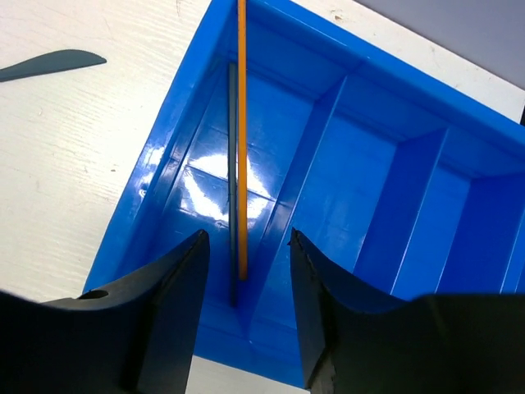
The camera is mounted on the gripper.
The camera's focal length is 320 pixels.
- I'm aiming for the slim dark grey utensil at pixel (68, 59): left or right from here?
- In this image, the slim dark grey utensil at pixel (68, 59) sits on the gripper's left.
- how far in front of the tool tip is the bright blue tray at pixel (398, 172), along the approach
(in inches)
- Along the tool axis, the bright blue tray at pixel (398, 172) sits beyond the tool tip by 4.1 inches.
- The slim dark grey utensil at pixel (68, 59): still ahead of the fingertips after they advance 3 inches in the direction they face? Reply YES or NO.
- YES
- Tell me the sideways offset of the bright blue tray at pixel (398, 172) relative to the end effector. (in inches)
- I need to move sideways to line up with the bright blue tray at pixel (398, 172), and the move is 4.6 inches right.
